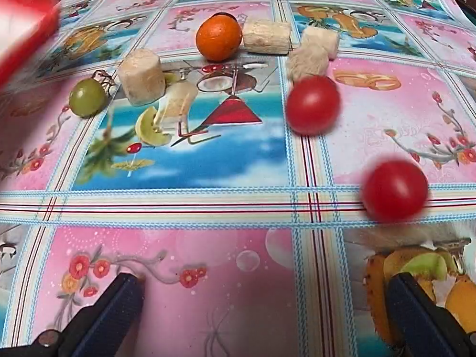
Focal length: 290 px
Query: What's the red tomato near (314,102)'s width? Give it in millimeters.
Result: 29
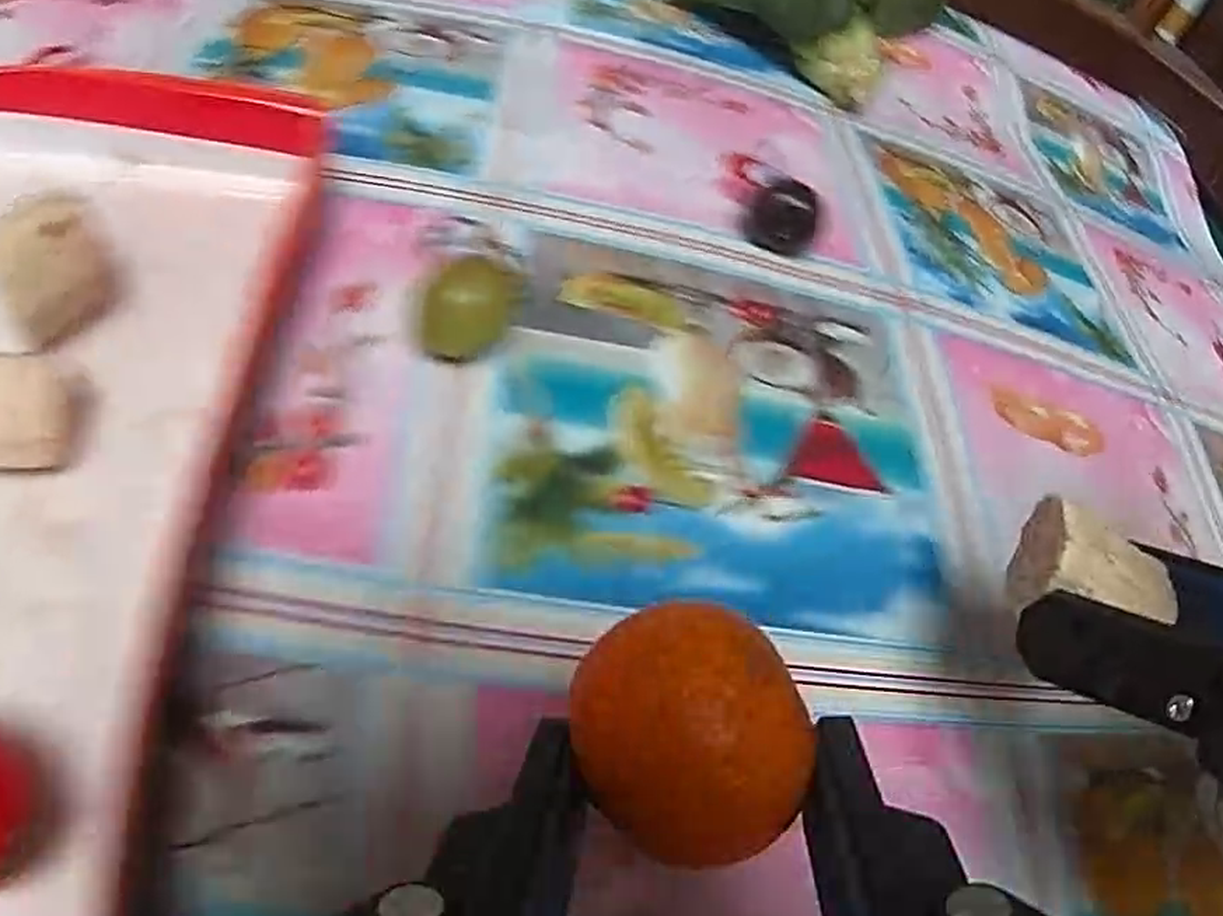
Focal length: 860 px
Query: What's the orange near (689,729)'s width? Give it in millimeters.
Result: 30
